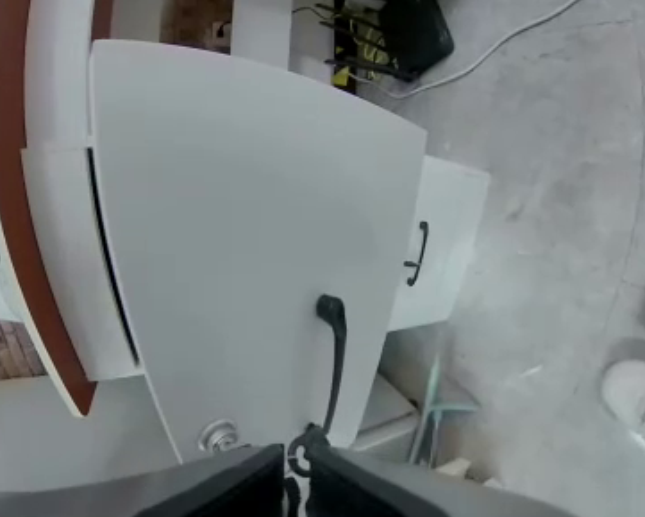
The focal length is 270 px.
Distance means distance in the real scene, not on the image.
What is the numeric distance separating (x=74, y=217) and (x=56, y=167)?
0.191 feet

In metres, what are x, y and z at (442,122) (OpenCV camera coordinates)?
(0.270, -0.310, 0.589)

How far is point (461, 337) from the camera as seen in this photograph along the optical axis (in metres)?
0.56

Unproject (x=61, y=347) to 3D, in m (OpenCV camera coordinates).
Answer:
(-0.324, 0.098, 0.238)

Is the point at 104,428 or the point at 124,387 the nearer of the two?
the point at 104,428

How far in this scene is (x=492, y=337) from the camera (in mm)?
488

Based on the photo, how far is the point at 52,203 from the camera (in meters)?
0.22

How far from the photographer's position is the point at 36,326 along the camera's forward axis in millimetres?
197

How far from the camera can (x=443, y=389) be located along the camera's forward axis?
56.7 centimetres

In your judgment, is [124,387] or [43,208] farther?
[124,387]

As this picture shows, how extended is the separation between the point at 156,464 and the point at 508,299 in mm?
775

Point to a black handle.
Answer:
(338,340)

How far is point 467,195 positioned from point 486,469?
1.849 ft

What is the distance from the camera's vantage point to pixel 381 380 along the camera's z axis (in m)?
0.75

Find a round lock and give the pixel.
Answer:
(217, 435)

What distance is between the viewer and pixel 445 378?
0.58 meters

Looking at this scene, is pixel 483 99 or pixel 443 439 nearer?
pixel 483 99

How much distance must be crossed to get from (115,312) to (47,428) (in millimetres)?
573

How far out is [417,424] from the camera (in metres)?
0.56
